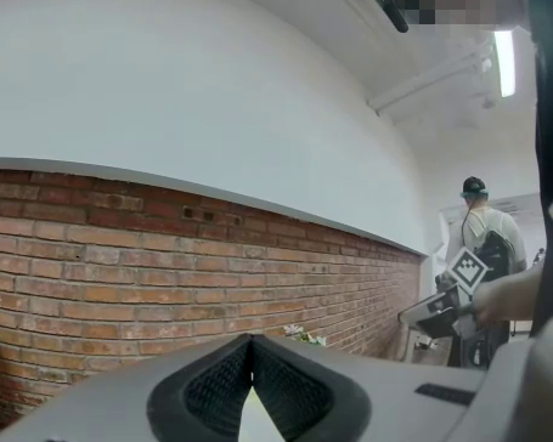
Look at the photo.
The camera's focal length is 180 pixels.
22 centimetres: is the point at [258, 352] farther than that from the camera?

no

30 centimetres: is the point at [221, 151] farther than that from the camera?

yes

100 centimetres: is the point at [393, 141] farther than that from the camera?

yes

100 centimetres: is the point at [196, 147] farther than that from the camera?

no

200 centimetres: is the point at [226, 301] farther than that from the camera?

no

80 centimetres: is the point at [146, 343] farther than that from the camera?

no

